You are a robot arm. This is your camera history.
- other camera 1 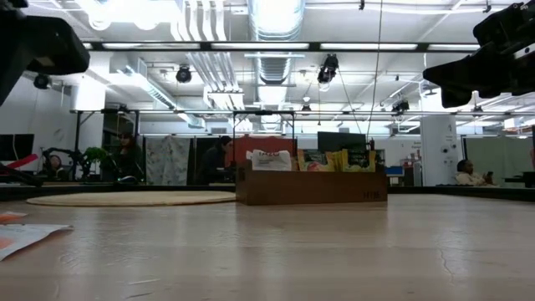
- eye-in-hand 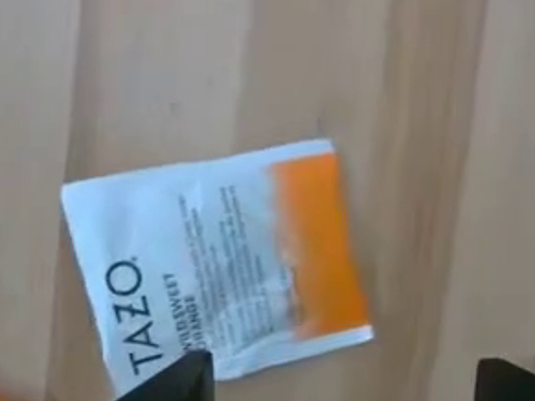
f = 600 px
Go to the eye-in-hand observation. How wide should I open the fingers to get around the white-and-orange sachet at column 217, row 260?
0.085 meters

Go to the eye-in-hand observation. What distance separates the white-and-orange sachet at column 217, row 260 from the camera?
0.187 meters

